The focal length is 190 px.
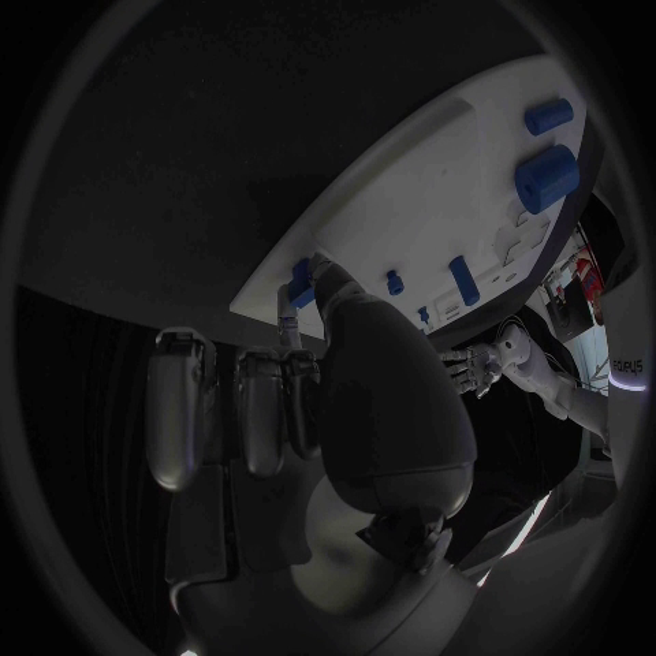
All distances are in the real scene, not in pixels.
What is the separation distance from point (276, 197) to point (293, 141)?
30 mm

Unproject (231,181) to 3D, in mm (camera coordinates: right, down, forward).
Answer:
(-52, -66, 84)

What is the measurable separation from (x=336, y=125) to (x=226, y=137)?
5.6 centimetres

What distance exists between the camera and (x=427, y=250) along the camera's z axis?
129 millimetres

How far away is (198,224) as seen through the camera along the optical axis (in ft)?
0.318

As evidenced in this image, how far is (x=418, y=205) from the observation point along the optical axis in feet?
0.310

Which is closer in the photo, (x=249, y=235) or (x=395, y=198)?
(x=395, y=198)

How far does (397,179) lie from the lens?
80mm

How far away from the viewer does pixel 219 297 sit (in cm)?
15.7

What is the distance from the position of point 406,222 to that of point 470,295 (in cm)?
8.7

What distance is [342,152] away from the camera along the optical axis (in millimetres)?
84

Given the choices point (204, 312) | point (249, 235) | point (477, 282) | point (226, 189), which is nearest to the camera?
point (226, 189)

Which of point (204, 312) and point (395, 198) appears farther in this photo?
point (204, 312)

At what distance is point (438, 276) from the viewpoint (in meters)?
0.163

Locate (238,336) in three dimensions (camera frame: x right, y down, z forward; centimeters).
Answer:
(-11.2, 1.0, 22.5)

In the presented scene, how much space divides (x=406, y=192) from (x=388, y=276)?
6.4 centimetres

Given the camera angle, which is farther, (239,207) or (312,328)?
(312,328)

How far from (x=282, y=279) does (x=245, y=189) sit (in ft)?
0.227

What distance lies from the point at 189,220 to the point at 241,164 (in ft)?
0.156

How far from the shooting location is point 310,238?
0.397 ft

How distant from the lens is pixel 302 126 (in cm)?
7.0

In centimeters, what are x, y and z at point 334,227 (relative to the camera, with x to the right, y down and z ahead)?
(0.6, -4.6, 10.0)

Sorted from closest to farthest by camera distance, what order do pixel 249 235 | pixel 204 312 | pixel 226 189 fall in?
pixel 226 189
pixel 249 235
pixel 204 312
